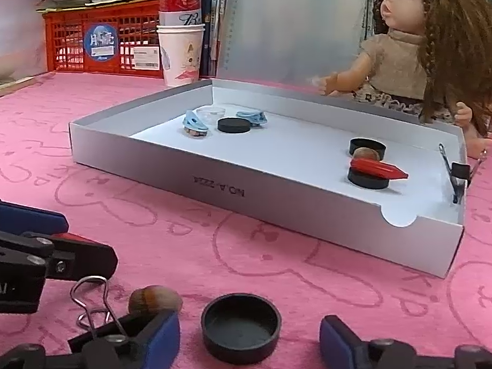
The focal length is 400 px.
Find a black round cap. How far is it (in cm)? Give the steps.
Position in the image: (241, 325)
Edge pixels: (202, 329), (279, 329)
Span in the image = 279 - 202 = 77 px
True span ≈ 3.2 cm
Depth = focal length · true span / span in the image = 400 · 3.2 / 77 = 16.6 cm
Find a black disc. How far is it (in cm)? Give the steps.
Position in the image: (232, 125)
Edge pixels: (217, 125), (251, 125)
Span in the image = 251 - 217 = 34 px
True span ≈ 3.4 cm
Depth = focal length · true span / span in the image = 400 · 3.4 / 34 = 40.0 cm
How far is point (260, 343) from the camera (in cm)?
15.8
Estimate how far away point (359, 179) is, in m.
0.296
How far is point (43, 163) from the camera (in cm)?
32.4
